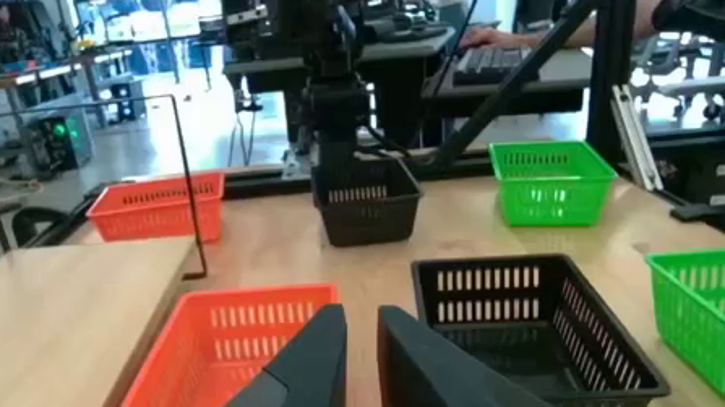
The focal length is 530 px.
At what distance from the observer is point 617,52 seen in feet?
2.351

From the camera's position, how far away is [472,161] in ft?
2.542

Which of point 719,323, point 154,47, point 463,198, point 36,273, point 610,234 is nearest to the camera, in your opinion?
point 719,323

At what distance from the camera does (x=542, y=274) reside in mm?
413

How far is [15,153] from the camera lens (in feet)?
13.028

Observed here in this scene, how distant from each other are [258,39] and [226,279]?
264 mm

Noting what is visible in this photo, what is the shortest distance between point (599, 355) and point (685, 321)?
65 millimetres

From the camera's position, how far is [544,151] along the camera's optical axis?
71.5 cm

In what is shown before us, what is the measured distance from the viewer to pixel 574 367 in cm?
36.7

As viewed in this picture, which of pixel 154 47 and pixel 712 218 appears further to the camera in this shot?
pixel 154 47

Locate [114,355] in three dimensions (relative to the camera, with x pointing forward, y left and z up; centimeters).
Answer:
(32.2, 16.2, -9.9)

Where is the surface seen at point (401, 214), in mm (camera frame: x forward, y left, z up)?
(557, -39, -13)

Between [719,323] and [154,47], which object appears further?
[154,47]

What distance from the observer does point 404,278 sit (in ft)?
1.600

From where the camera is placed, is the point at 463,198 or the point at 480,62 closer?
the point at 463,198

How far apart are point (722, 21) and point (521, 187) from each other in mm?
418

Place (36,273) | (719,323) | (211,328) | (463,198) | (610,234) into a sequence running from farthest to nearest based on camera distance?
(463,198)
(610,234)
(36,273)
(211,328)
(719,323)

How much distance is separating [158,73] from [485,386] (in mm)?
3951

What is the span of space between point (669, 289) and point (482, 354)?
0.131 metres

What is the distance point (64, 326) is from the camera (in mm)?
358

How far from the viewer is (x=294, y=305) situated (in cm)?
38.1

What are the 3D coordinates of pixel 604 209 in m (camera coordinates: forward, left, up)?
(0.622, -0.270, -0.009)

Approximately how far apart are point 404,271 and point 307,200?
251 mm
